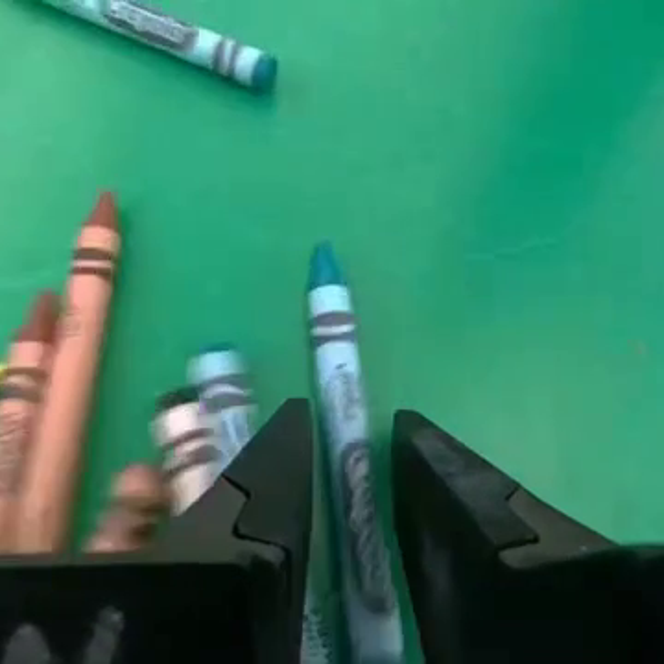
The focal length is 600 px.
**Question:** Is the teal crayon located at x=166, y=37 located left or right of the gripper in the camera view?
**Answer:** left

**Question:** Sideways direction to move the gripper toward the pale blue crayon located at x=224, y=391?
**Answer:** left

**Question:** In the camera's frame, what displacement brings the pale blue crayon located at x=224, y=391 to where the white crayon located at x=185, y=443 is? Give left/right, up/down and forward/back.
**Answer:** left 0.6 cm, then down 0.9 cm, then back 0.4 cm

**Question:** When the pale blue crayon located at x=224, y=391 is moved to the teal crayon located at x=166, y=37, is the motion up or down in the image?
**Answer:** up

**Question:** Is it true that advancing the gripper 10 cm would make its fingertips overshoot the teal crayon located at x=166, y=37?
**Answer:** yes

